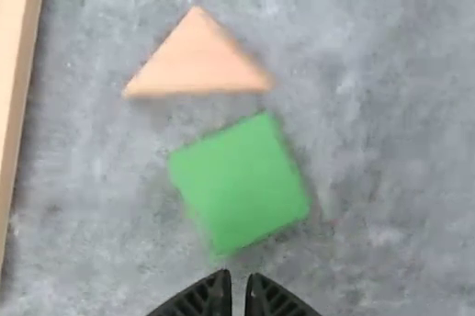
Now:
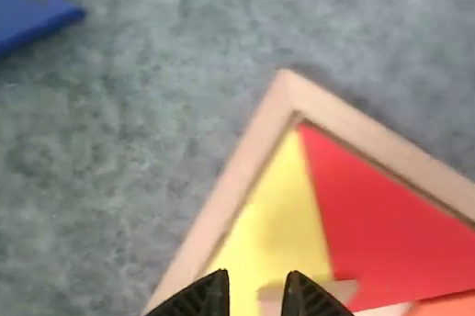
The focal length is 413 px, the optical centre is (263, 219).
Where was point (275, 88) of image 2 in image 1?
out of view
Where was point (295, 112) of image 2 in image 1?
out of view
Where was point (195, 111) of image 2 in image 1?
out of view
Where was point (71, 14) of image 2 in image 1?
out of view
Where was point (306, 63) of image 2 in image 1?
out of view
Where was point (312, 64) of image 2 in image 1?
out of view
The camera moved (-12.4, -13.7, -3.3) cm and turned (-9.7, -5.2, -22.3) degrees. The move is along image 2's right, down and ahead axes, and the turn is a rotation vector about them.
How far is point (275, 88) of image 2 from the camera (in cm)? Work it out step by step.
Match in image 1: out of view, so can't triangulate
Depth ≈ 14.1 cm
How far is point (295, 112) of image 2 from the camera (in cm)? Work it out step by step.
Match in image 1: out of view, so can't triangulate
Depth ≈ 14.1 cm
